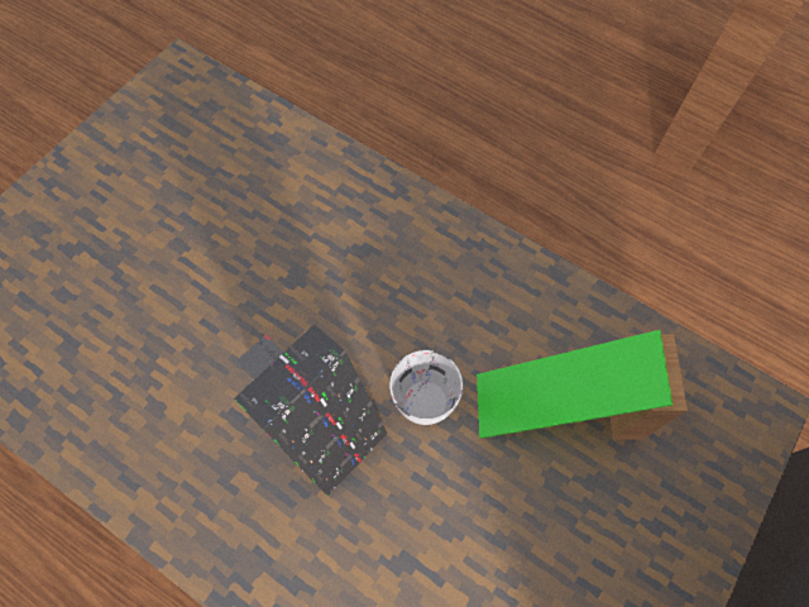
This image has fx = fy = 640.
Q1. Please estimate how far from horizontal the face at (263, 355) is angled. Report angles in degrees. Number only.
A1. 0

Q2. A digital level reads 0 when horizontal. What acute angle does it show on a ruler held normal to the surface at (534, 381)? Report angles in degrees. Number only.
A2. 49

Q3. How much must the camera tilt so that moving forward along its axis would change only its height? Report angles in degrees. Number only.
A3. 24

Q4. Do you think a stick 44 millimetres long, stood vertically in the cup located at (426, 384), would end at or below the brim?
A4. yes

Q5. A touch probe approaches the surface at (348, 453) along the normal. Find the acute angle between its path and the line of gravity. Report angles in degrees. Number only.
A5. 78

